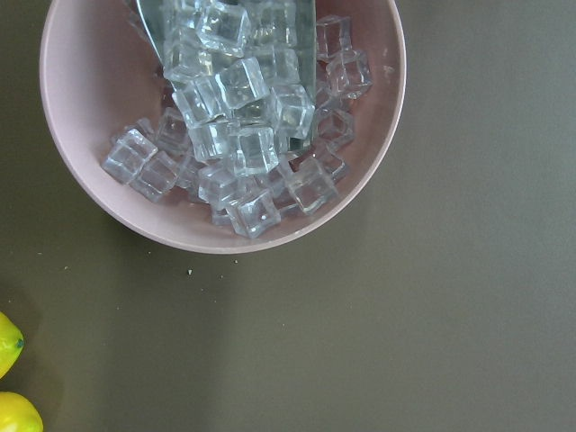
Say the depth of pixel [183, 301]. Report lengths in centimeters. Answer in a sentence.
The estimated depth of pixel [183, 301] from the camera is 33.0cm.
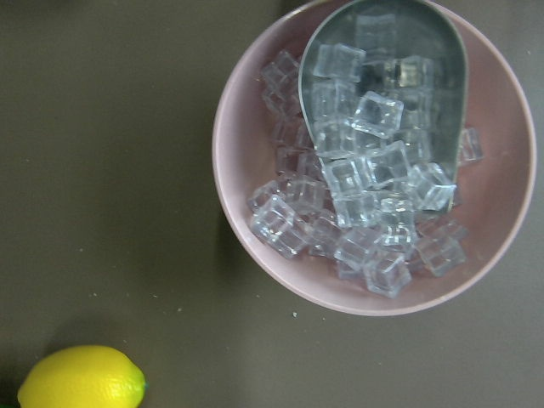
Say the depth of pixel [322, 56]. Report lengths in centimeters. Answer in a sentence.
The estimated depth of pixel [322, 56] from the camera is 25.0cm.
